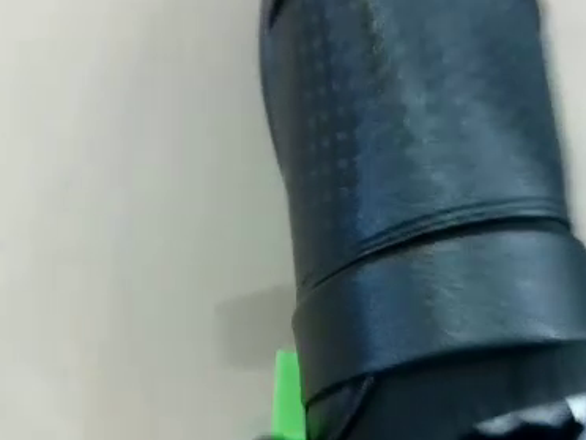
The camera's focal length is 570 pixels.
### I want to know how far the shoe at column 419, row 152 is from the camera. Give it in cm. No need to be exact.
Around 10 cm

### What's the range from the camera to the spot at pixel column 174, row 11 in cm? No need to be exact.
Around 19 cm

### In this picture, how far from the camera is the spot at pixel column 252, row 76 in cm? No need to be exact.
Around 20 cm

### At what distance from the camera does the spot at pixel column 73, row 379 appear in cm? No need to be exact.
Around 22 cm

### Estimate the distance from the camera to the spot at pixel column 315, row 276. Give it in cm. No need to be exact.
Around 11 cm

